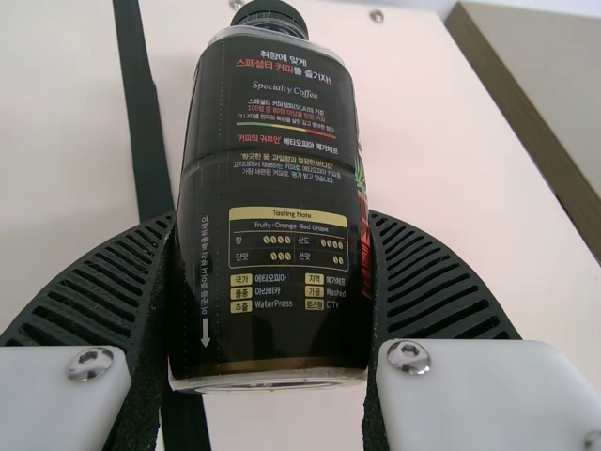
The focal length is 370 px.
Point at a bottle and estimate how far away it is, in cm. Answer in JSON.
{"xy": [269, 307], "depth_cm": 8.6}
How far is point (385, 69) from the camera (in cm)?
31.9
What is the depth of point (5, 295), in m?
0.165
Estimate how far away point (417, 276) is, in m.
0.090
